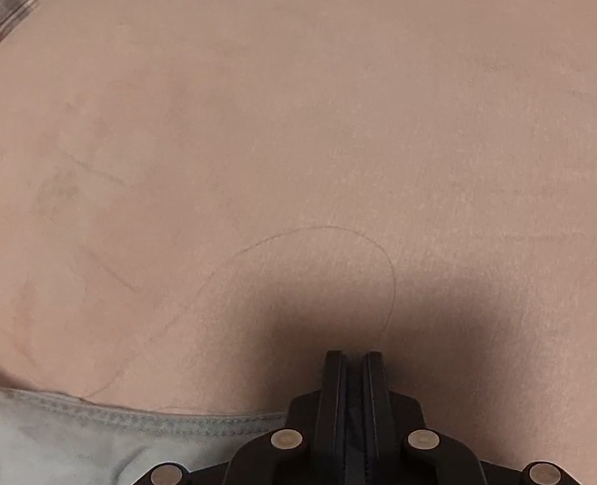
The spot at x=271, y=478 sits 2.5 in from the camera.
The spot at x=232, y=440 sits 4.1 in from the camera.
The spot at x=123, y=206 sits 5.8 in from the camera.
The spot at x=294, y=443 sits 2.9 in from the camera.
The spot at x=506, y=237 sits 4.6 in from the camera.
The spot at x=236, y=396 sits 4.3 in from the camera.
